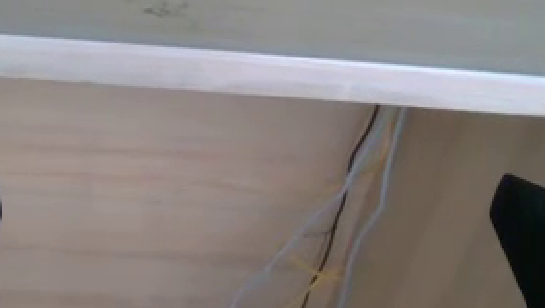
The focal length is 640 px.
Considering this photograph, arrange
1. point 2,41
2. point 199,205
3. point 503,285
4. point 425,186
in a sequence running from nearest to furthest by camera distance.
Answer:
1. point 2,41
2. point 503,285
3. point 425,186
4. point 199,205

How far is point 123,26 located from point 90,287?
814mm

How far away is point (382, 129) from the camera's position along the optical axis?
828mm

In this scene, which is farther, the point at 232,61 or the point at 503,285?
the point at 503,285

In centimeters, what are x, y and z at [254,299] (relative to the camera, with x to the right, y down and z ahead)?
(-3.4, 24.5, 103.2)

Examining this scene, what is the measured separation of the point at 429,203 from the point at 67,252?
536 millimetres

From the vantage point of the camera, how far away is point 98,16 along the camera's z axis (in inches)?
10.14

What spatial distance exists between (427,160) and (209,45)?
21.29 inches

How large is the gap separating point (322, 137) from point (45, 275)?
1.592 feet

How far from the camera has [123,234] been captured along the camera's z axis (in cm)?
91.9

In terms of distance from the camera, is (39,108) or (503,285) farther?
(39,108)

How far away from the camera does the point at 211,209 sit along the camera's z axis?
2.989ft

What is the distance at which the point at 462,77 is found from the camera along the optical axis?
0.895 ft

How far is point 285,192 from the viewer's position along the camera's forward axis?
0.906 metres

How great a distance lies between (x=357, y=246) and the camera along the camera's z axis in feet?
3.061

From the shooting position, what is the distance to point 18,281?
0.954m

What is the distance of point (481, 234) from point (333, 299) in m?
0.424

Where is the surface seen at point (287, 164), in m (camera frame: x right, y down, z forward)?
(0.016, 0.018, 0.875)

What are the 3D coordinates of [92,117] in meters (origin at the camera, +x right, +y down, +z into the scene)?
(-0.231, -0.044, 0.785)

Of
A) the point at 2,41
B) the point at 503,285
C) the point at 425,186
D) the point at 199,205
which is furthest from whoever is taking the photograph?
the point at 199,205

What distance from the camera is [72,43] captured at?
24.3 cm

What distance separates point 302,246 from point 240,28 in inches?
28.68
